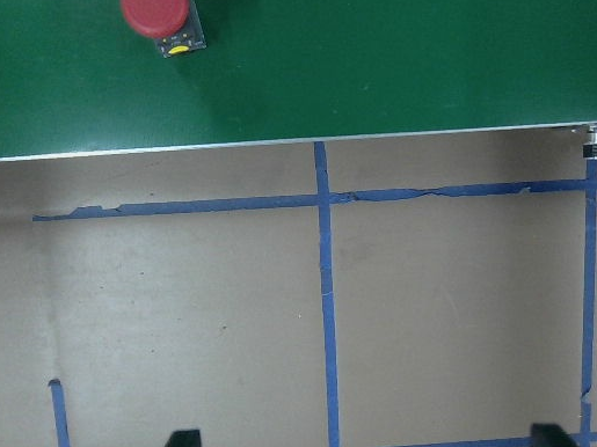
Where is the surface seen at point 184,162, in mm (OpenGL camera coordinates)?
(-97, 52, -467)

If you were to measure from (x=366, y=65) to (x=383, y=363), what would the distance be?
10.30 inches

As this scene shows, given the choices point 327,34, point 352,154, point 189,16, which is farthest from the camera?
point 352,154

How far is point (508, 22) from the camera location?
38.5 centimetres

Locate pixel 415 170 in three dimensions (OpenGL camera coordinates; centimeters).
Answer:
(10.2, 4.6, -46.7)

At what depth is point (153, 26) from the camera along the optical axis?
0.33 metres

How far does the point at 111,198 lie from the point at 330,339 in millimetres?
228

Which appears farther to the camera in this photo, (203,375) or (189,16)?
(203,375)

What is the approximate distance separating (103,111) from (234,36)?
0.11 metres

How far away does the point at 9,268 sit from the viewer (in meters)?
0.48

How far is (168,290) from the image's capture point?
48.0 centimetres

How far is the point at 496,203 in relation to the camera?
470mm

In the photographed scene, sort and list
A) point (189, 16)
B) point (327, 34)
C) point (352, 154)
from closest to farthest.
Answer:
point (189, 16)
point (327, 34)
point (352, 154)

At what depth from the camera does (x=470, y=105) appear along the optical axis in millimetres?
389

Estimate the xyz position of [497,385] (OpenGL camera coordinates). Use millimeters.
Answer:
(185, -150, -489)

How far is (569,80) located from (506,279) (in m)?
0.18

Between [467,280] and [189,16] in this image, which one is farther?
[467,280]

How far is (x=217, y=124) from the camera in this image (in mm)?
392

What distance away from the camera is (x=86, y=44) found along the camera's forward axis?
1.279 ft

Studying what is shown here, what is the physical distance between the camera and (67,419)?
19.38 inches

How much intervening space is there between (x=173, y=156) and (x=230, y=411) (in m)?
0.23

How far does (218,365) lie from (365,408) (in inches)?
5.55
